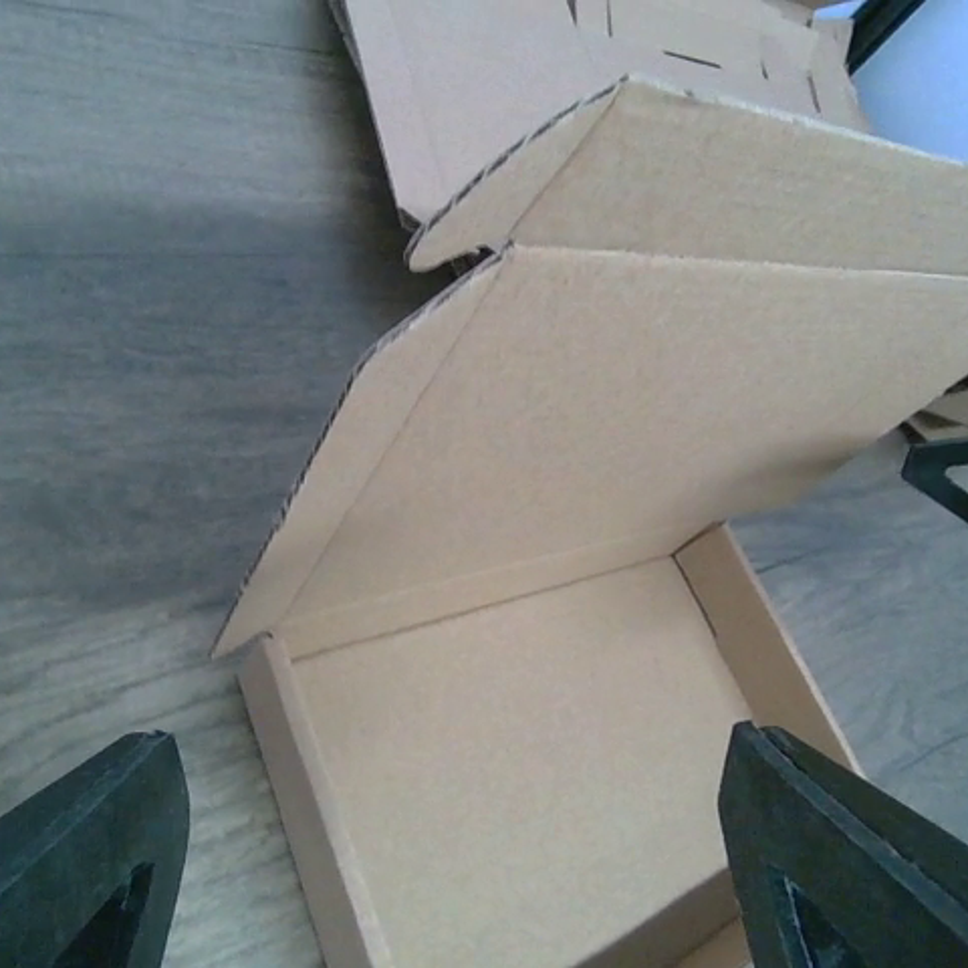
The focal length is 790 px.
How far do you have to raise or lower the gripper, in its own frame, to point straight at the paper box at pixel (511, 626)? down by 9.3 cm
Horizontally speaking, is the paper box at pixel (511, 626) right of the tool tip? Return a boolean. true
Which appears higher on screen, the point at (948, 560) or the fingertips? the point at (948, 560)
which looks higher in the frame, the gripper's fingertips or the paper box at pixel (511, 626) the paper box at pixel (511, 626)
